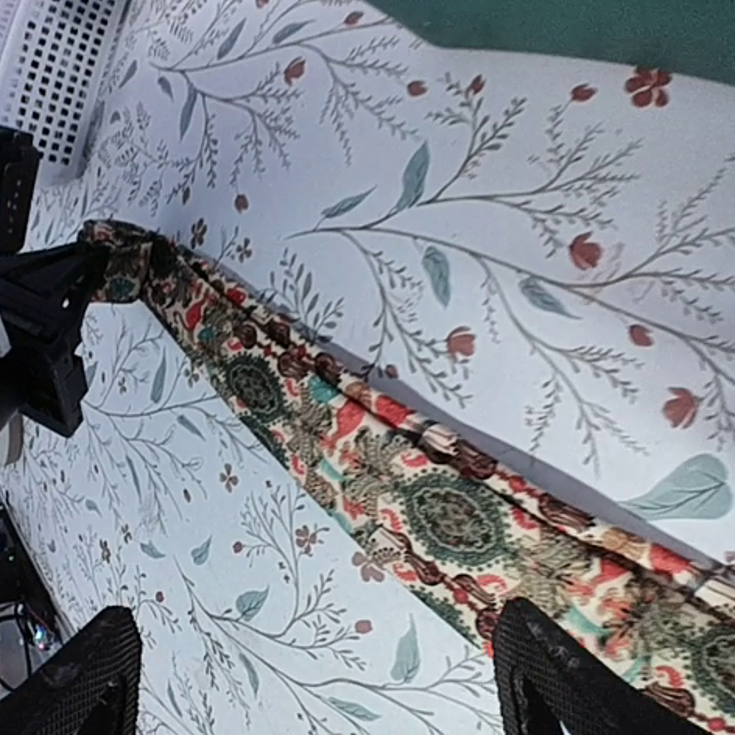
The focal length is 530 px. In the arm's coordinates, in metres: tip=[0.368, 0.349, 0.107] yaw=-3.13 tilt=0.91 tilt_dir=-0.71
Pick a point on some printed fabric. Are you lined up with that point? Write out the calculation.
Printed fabric: pixel (474, 539)
Spot straight below the gripper: (504, 538)
Offset right in the picture ≈ -0.011 m
Offset up in the picture ≈ -0.002 m
Picture right, in the arm's axes = (cos(yaw), sin(yaw)) = (cos(-3.13), sin(-3.13)) = (-1.000, -0.012)
Picture up, in the arm's axes = (-sin(yaw), cos(yaw)) = (0.012, -1.000)
Move = offset right × picture right + offset up × picture up = -0.011 × (-1.000, -0.012) + (-0.002) × (0.012, -1.000) = (0.011, 0.002) m
Goal = tip + move = (0.368, 0.349) + (0.011, 0.002) = (0.379, 0.351) m
Distance to move = √(0.011² + 0.002²) = 0.011 m
Lined up (within 0.02 m)? 0.011 < 0.02, so yes
